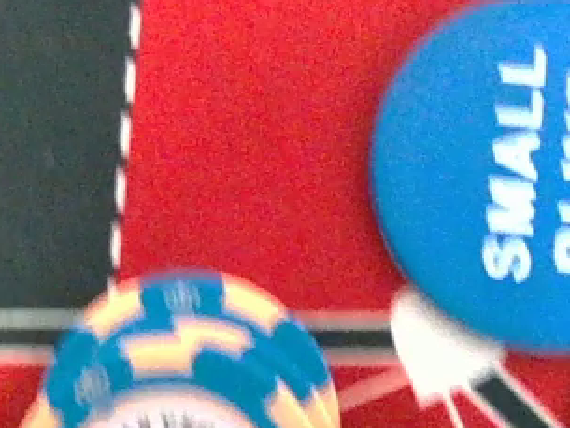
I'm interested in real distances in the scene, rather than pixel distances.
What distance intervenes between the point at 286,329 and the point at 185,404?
1.7 cm

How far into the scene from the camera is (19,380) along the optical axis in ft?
0.31

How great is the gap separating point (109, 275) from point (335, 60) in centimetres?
4.3

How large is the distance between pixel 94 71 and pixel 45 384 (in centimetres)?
4.3

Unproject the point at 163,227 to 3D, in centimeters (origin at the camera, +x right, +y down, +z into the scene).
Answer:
(-1.7, 0.2, 9.9)

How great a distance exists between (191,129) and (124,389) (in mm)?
36

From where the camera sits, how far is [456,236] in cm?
10.1

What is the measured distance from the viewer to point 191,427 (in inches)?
3.48

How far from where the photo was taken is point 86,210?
0.10 meters

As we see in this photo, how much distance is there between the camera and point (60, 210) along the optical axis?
97mm

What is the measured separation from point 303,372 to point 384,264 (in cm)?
1.9

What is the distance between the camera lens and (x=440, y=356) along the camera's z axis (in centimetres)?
10.2

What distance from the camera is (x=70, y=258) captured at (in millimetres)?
97

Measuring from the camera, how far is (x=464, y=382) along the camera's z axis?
103 mm

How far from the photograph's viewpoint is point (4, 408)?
94 mm

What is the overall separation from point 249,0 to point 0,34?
35mm

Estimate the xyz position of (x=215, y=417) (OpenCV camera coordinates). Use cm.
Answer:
(-0.9, 2.5, 8.9)

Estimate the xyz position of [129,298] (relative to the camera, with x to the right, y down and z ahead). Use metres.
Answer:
(-0.021, 0.011, 0.095)
